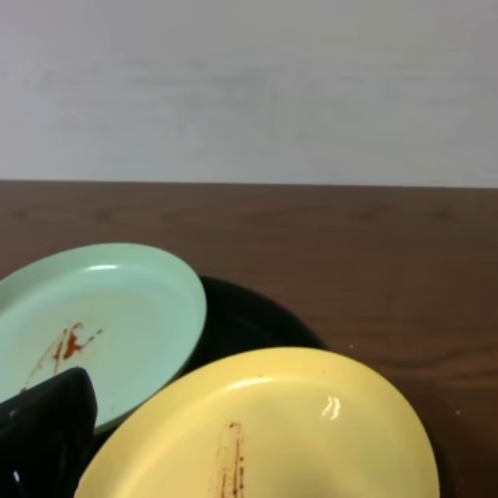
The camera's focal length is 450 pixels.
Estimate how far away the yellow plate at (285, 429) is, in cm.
26.0
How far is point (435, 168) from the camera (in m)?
0.59
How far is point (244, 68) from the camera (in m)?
0.54
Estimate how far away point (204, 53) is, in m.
0.53
